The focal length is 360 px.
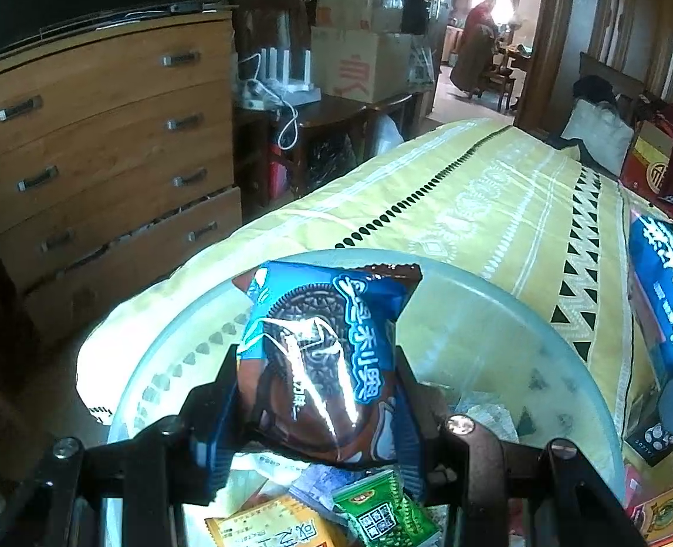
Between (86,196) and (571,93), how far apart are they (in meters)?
2.171

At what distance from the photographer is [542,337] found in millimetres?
256

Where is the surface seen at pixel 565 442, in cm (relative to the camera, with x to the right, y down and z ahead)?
(5.5, 4.0, 6.5)

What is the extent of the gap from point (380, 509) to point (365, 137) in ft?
4.898

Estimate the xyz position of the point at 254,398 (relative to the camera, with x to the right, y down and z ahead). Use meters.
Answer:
(-0.021, 0.033, 0.088)

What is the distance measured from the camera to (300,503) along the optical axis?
0.186 metres

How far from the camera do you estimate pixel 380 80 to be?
135.0cm

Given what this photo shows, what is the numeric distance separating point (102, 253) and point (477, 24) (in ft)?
14.043

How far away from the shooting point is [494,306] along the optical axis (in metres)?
0.280

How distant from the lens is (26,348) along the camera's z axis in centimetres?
77.2

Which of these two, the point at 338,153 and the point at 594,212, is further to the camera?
the point at 338,153

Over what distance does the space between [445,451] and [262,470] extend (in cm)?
18.1

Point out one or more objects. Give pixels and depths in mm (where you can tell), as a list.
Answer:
- clear glass bowl (521,319)
- green pea packet (389,522): 184 mm
- blue Oreo packet (321,360): 91 mm
- wooden dresser (92,155): 663 mm

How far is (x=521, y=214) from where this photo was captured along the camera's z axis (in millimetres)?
636

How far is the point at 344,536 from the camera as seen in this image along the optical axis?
180mm

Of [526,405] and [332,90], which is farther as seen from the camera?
[332,90]

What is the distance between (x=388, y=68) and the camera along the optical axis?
136.4cm

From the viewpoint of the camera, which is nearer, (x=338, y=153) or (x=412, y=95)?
(x=338, y=153)
